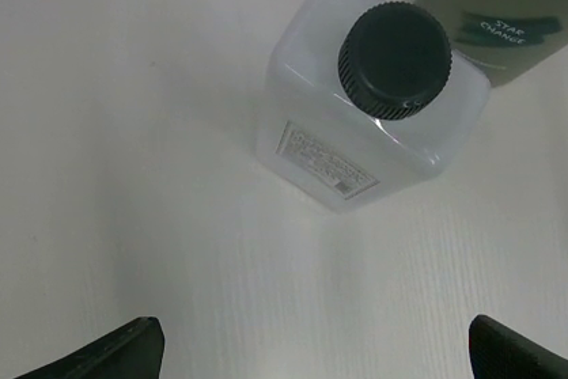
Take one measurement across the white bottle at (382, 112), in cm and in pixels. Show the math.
True size ≈ 7.1 cm
Opposite edges: (279, 44), (451, 158)
Apparent size = √((451 - 279)² + (158 - 44)²) = 206 px
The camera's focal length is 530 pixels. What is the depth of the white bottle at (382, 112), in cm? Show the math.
Distance = focal length × true size / apparent size = 530 × 7.1 / 206 = 18.3 cm
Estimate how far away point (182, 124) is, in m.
0.330
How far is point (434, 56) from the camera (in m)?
0.166
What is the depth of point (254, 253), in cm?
33.6
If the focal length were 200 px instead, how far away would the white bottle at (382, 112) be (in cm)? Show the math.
Distance = focal length × true size / apparent size = 200 × 7.1 / 206 = 6.9 cm
